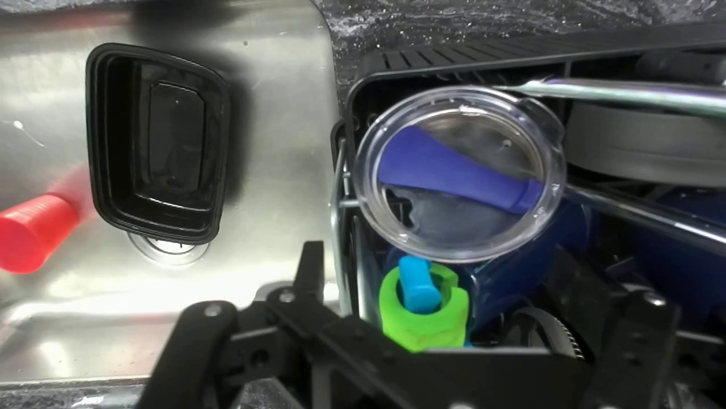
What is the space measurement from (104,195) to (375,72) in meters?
0.459

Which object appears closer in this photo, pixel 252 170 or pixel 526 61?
pixel 526 61

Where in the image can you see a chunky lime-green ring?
(408, 331)

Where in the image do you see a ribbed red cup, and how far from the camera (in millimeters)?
(34, 233), 487 millimeters

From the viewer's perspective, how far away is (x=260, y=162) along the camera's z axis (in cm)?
53.4

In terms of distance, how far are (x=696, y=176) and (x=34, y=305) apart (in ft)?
2.589

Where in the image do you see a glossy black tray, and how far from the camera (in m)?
[176,142], 0.516 m

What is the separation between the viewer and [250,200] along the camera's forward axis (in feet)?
1.836

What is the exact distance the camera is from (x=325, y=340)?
9.0 cm

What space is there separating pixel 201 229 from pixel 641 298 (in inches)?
19.58

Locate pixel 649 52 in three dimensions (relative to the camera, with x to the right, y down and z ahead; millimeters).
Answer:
(112, -60, 163)

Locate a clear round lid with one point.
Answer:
(454, 246)

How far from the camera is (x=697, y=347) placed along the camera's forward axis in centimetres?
11.1

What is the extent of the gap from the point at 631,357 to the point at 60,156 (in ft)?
2.070

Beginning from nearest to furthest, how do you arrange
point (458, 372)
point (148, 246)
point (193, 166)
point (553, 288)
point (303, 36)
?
point (458, 372), point (553, 288), point (303, 36), point (193, 166), point (148, 246)

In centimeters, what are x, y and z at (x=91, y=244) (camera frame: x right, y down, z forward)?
(-38.7, 5.4, 59.3)

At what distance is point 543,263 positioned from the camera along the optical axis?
227 millimetres

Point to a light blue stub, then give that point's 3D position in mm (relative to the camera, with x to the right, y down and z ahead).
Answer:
(419, 288), at (22, 32, 161)

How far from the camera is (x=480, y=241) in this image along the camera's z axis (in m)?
0.168

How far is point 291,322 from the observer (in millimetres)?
104

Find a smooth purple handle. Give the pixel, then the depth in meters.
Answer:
(454, 173), 0.183 meters

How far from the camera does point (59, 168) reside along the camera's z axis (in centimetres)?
53.8

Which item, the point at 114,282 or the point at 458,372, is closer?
the point at 458,372
